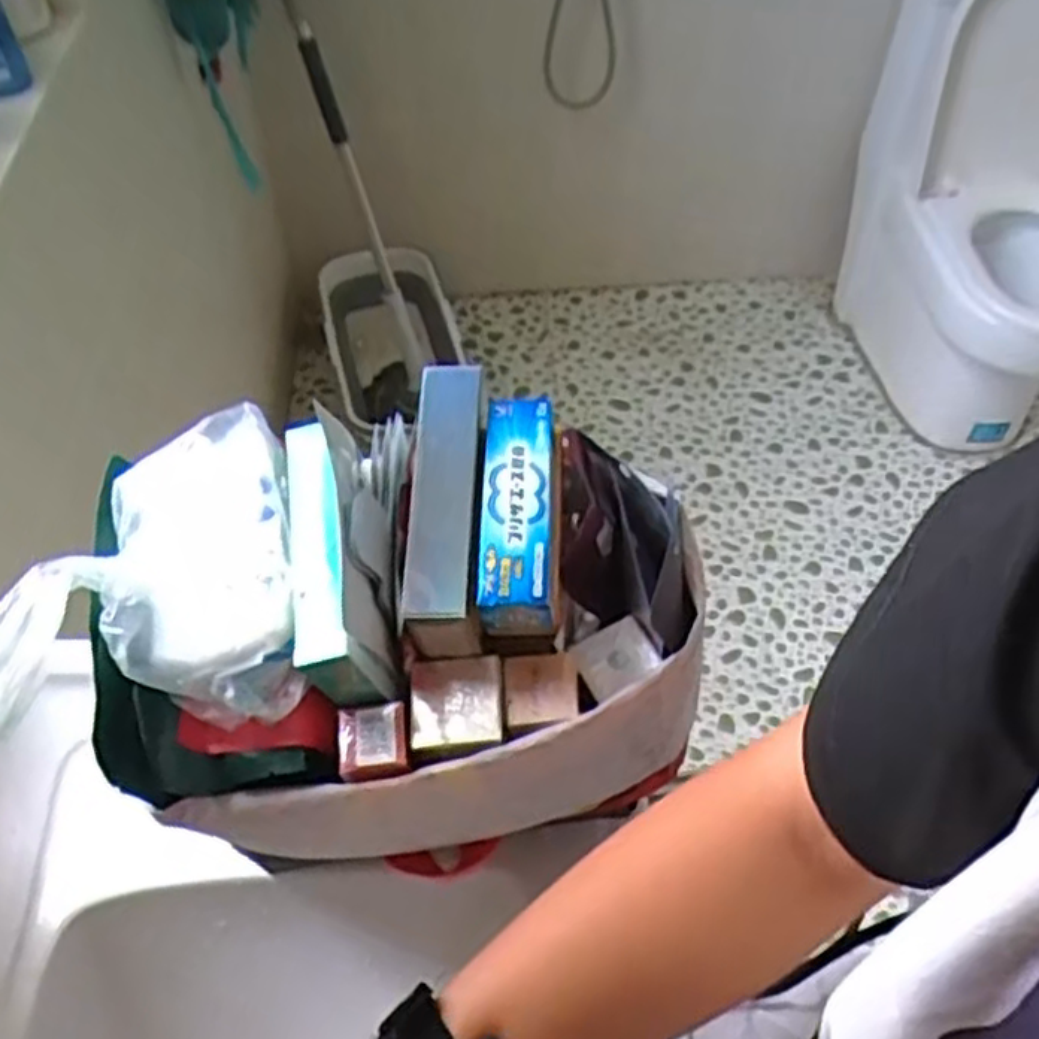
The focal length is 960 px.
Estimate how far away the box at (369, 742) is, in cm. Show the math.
Endpoints: (374, 706), (374, 780)
True size ≈ 3.3 cm
Size in the image = 780 − 706 = 74 px
Distance = focal length × true size ÷ size in the image = 960 × 3.3 ÷ 74 = 42.8 cm
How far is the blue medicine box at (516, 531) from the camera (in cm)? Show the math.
Endpoints: (517, 398), (516, 638)
True size ≈ 10.8 cm
Size in the image = √((517 − 516)² + (638 − 398)²) = 240 px
Distance = focal length × true size ÷ size in the image = 960 × 10.8 ÷ 240 = 43.2 cm
